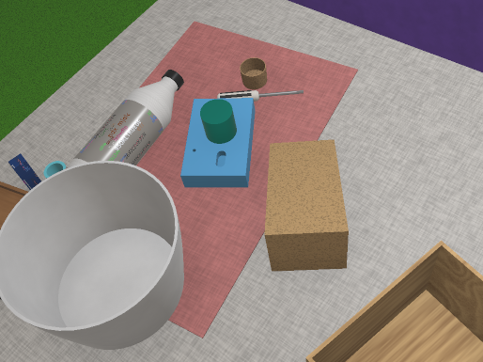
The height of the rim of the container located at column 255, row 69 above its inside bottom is 24mm.
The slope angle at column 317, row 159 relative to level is 26 degrees.
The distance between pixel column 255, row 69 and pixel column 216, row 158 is 185mm.
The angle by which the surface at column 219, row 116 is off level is 0 degrees.
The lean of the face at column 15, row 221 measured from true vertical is 6 degrees.
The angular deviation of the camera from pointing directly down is 34 degrees.
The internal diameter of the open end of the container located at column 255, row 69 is 36mm.
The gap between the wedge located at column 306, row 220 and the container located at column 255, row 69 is 103mm.
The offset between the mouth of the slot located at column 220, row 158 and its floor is 10mm.
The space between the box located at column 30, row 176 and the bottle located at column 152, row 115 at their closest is 51mm.
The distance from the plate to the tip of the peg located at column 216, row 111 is 41mm.
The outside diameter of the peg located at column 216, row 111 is 42mm.
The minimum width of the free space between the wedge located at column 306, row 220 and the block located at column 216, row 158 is 25mm.
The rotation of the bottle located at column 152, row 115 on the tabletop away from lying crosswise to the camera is 60 degrees.
